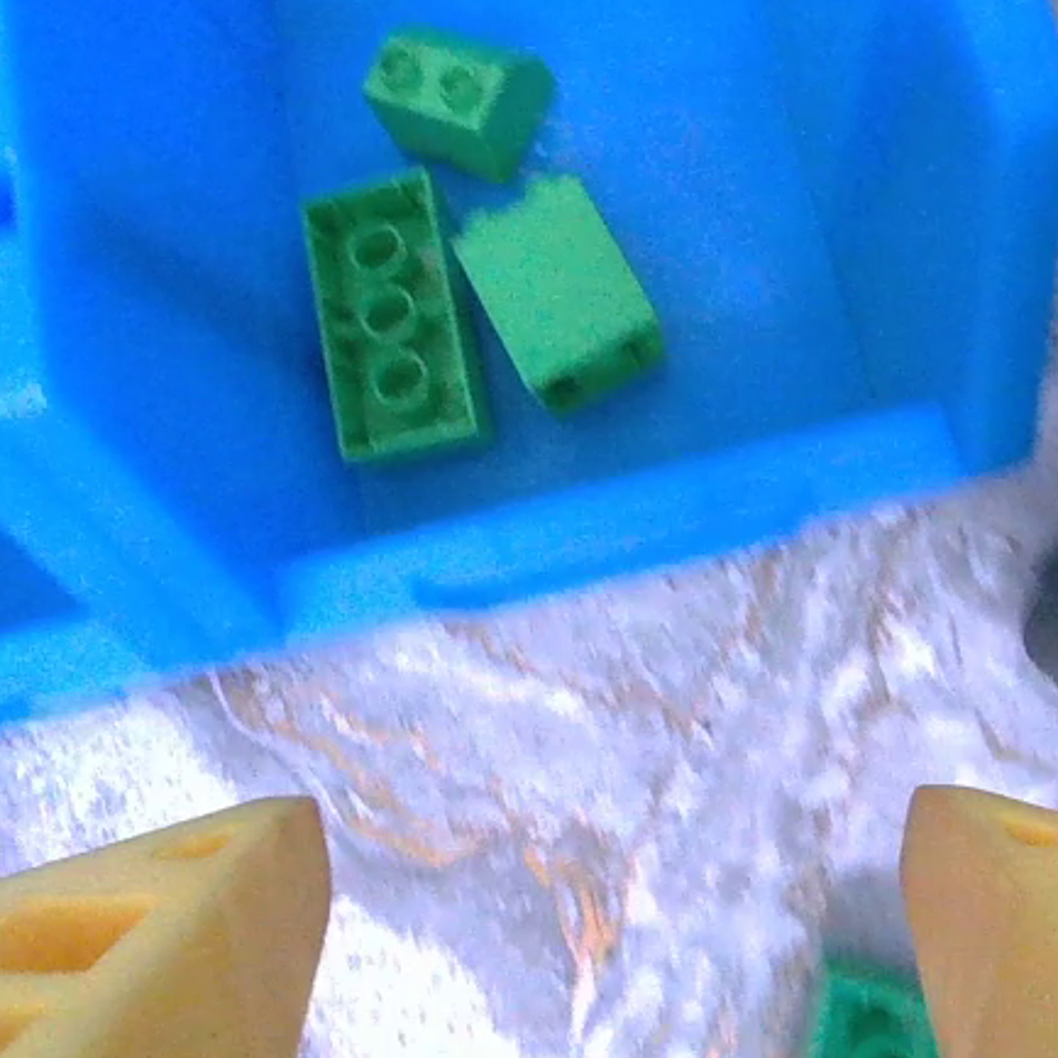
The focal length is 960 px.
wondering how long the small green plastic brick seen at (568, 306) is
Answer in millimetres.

45

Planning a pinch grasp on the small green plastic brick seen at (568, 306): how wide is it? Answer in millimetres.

31

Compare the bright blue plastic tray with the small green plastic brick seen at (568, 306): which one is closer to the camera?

bright blue plastic tray

